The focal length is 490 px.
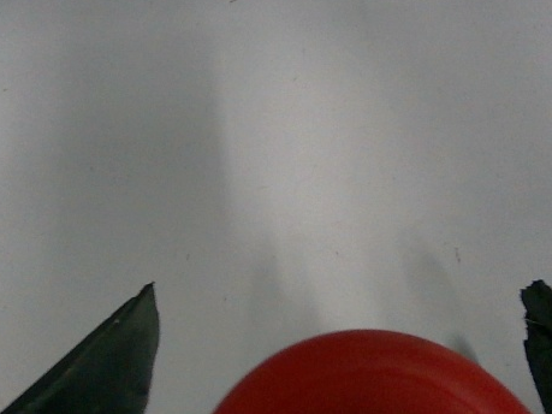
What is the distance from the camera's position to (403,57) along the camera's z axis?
17.3 cm

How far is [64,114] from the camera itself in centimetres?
17.4

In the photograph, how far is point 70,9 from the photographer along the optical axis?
0.672 ft

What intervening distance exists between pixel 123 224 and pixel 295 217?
0.051 metres

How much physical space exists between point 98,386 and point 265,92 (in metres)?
0.119

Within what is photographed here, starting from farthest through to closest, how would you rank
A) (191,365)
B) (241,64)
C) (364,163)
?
(241,64) → (364,163) → (191,365)

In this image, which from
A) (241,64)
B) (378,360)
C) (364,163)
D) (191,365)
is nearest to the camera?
(378,360)

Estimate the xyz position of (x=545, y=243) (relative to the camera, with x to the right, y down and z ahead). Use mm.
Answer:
(74, 10, 131)

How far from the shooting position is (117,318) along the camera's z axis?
0.086 meters

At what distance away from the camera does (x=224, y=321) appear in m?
0.127

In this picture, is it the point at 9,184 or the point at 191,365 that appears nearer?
the point at 191,365

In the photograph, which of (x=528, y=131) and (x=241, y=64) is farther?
(x=241, y=64)

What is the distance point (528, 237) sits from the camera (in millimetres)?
132

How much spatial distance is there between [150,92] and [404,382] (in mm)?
139

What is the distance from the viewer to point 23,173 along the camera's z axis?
0.532ft

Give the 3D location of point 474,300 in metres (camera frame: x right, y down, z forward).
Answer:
(0.051, 0.024, 0.123)

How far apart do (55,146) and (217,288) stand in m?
0.080

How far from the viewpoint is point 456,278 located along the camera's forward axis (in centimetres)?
12.7

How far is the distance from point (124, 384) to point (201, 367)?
39mm

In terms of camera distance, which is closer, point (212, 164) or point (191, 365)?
point (191, 365)

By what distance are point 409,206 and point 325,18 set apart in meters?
0.088

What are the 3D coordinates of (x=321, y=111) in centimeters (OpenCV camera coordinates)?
(1.5, -3.2, 16.3)

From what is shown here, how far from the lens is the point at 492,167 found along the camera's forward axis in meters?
0.145
